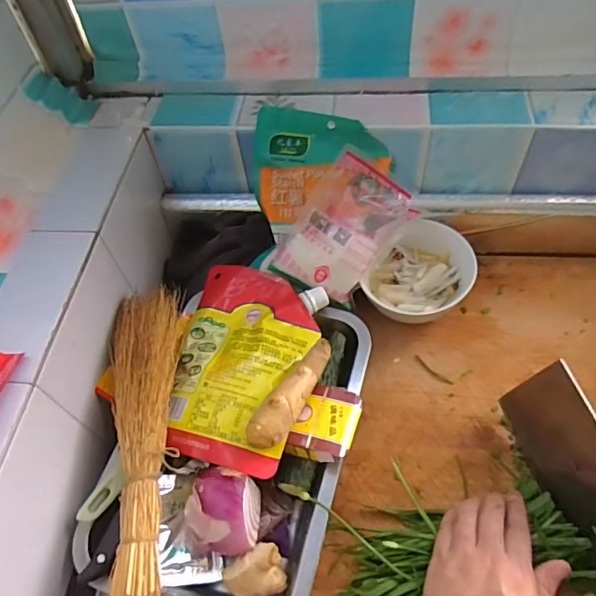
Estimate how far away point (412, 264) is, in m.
0.506
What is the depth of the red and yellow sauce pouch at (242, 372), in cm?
48.0
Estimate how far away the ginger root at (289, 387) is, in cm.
43.4
